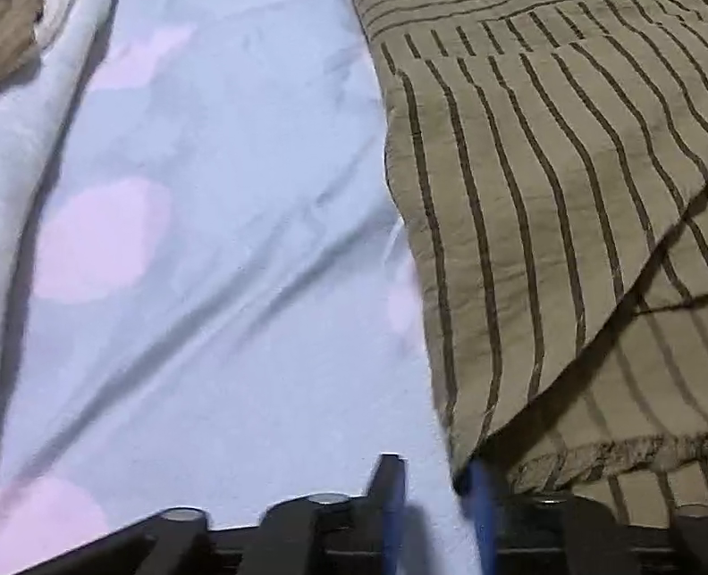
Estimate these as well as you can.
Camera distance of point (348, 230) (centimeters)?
Approximately 24.0 cm.

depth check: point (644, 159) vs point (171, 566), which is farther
Point (644, 159).

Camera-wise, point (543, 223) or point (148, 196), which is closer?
Point (543, 223).

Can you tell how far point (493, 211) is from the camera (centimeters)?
Approximately 17.8 cm.

